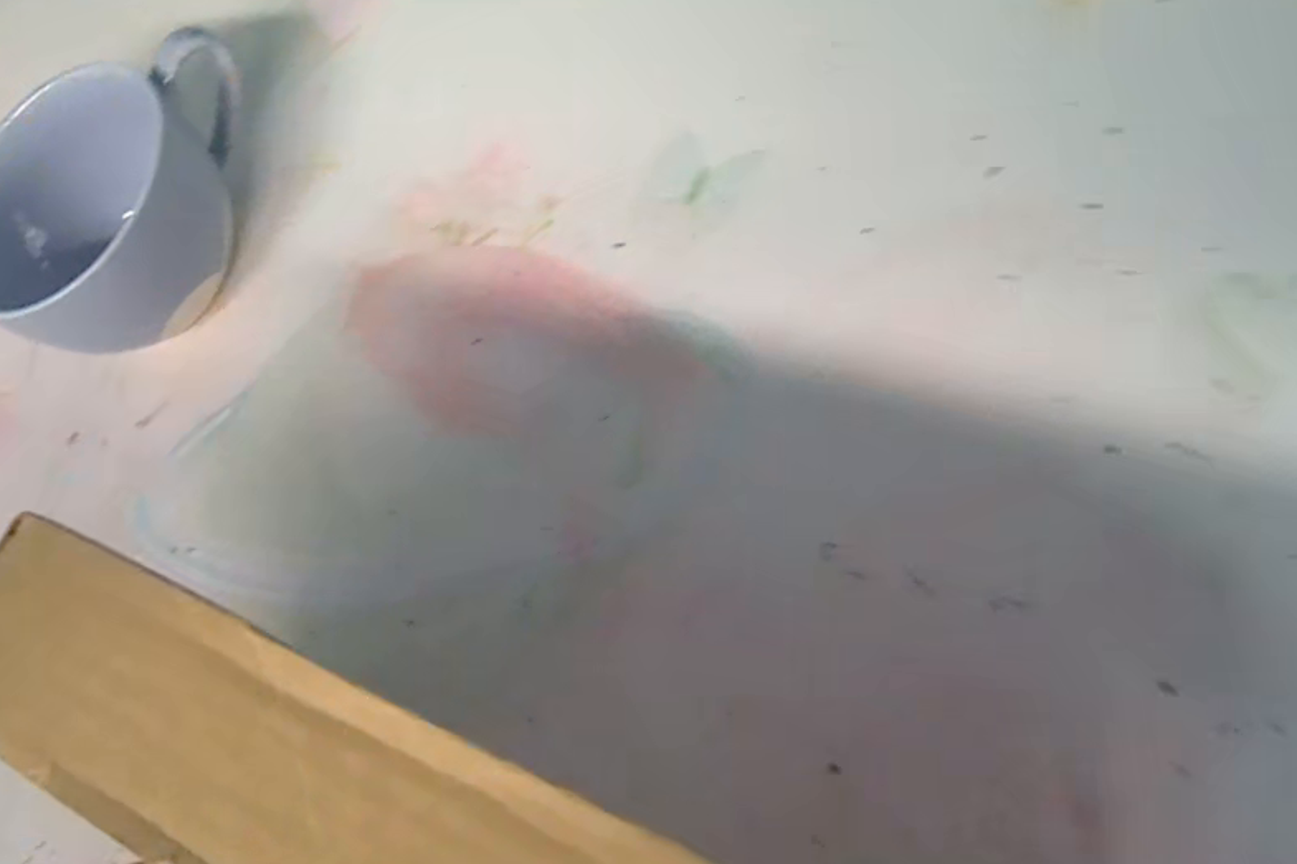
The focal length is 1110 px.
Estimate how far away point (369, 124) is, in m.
0.531
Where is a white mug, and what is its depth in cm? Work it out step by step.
Position in the image: (75, 151)
Endpoints: (84, 350), (97, 63)
Size in the image = √((97 - 84)² + (350 - 63)²) = 287 px
Physical size ≈ 12.1 cm
Distance = focal length × physical size / size in the image = 1110 × 12.1 / 287 = 46.8 cm
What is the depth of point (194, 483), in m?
0.489
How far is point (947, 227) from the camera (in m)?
0.395
